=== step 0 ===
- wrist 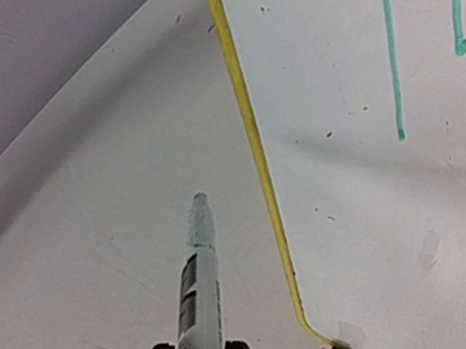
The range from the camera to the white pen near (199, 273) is 120 millimetres.
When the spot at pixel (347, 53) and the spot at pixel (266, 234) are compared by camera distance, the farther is the spot at pixel (266, 234).
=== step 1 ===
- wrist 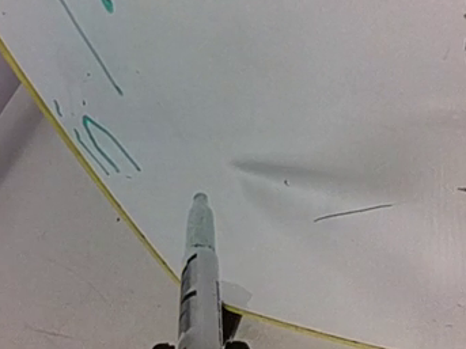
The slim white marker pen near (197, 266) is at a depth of 126 millimetres.
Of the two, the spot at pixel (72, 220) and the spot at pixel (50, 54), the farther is the spot at pixel (72, 220).
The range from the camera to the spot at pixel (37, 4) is 150 millimetres.
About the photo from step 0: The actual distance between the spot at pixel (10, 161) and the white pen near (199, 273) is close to 523 millimetres.
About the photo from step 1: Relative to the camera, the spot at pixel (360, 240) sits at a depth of 165 millimetres.
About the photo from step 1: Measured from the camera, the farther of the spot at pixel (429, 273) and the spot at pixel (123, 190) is the spot at pixel (123, 190).
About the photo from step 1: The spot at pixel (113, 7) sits 134 millimetres from the camera.
